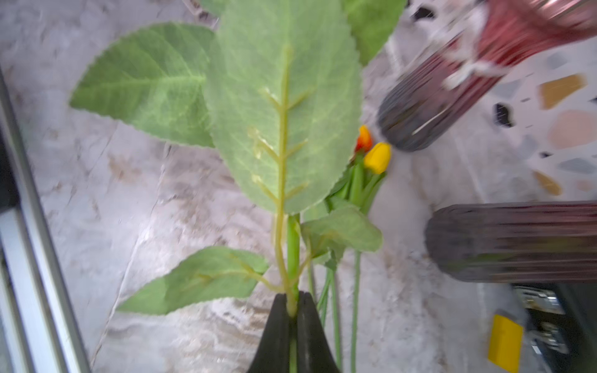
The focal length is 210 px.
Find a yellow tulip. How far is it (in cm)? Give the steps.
Location: (378, 157)
Edge pixels: (370, 169), (388, 144)
Apparent span = √((388 − 370)² + (169 − 144)²) = 31 px
Real span ≈ 4.5 cm
Depth = focal length × real span ÷ apparent span = 210 × 4.5 ÷ 31 = 30.5 cm
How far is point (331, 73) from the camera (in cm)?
6.3
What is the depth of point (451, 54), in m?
0.22
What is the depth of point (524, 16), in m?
0.17
